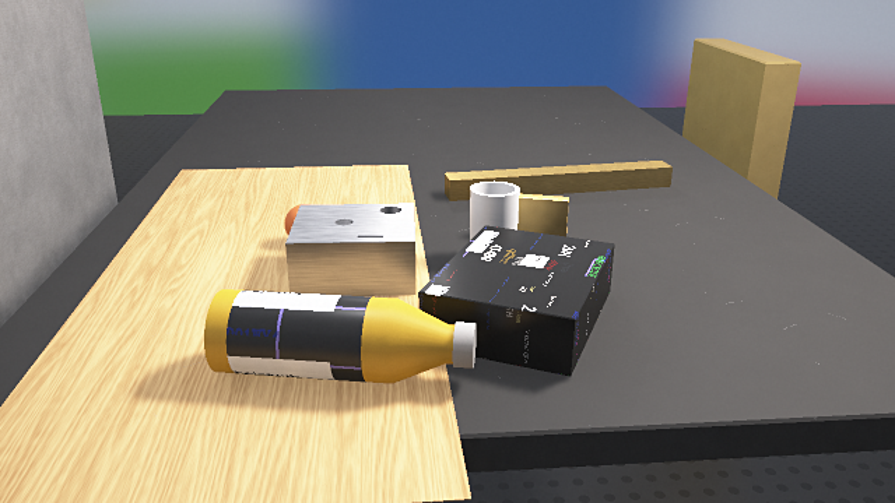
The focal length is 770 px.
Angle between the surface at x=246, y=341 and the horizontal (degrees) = 73°
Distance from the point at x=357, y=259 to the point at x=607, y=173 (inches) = 15.4 in
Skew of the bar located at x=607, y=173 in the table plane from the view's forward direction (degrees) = 78°
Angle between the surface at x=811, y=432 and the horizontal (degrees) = 90°
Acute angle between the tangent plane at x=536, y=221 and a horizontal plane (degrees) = 90°
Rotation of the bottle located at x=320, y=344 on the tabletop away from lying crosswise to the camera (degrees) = 7°
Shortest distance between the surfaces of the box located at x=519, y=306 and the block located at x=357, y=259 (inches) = 1.4 in
